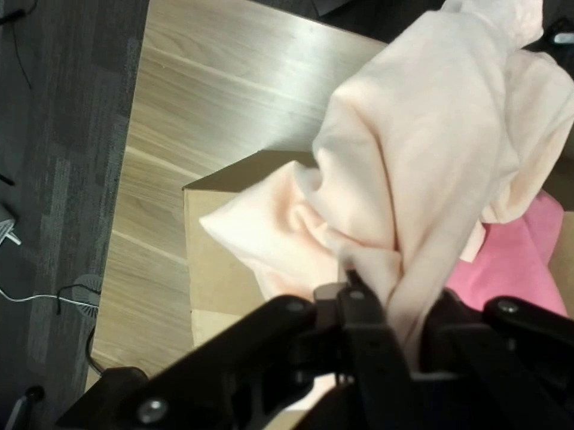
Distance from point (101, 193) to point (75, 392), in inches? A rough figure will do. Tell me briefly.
The real-world distance between point (75, 392) and point (101, 193) is approximately 39in.
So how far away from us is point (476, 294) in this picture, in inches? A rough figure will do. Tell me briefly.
Point (476, 294) is at a depth of 14in.
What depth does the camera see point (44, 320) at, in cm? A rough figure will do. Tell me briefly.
Along the camera's viewing axis, point (44, 320) is 193cm out.
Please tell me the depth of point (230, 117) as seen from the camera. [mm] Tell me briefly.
Point (230, 117) is at a depth of 684mm.
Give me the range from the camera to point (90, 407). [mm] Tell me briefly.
The z-distance from the camera to point (90, 407) is 796mm.
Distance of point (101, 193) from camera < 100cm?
Nope
